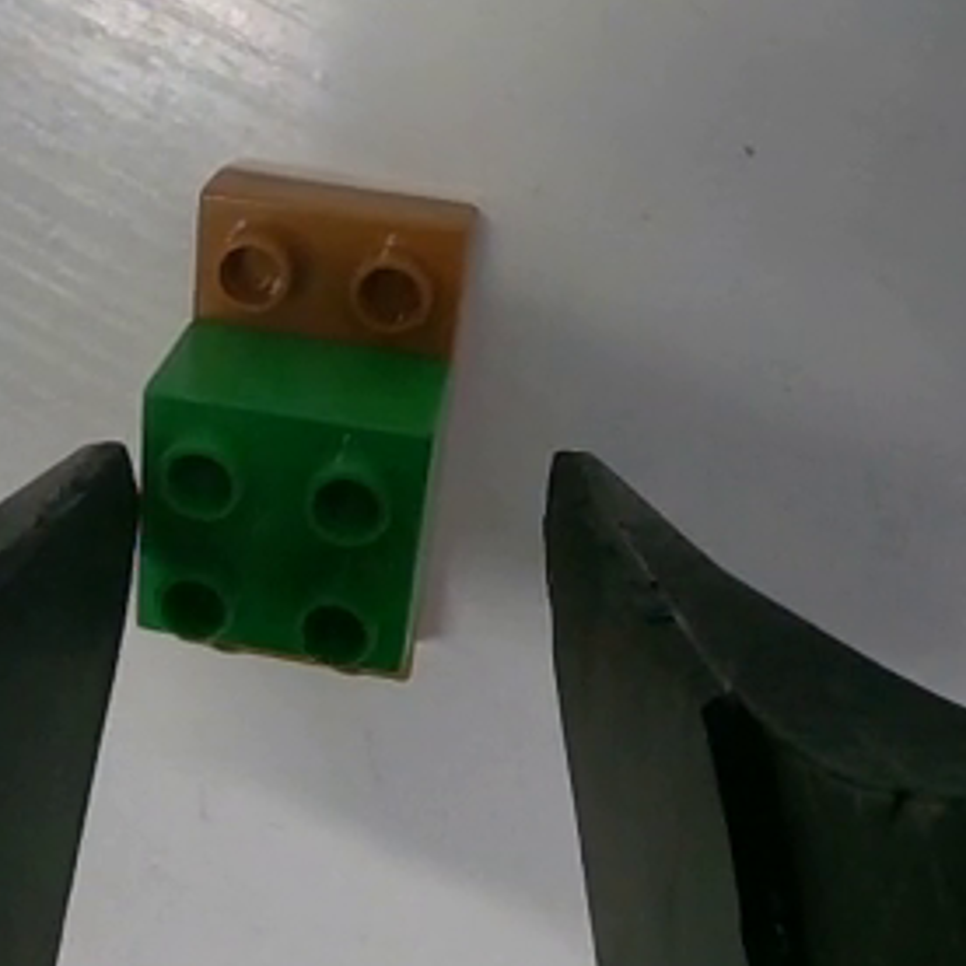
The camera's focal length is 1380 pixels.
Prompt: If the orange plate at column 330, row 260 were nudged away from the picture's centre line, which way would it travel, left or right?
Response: left

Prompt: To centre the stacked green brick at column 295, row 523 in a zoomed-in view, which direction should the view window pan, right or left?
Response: left

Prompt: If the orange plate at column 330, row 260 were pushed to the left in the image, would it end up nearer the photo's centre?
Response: no

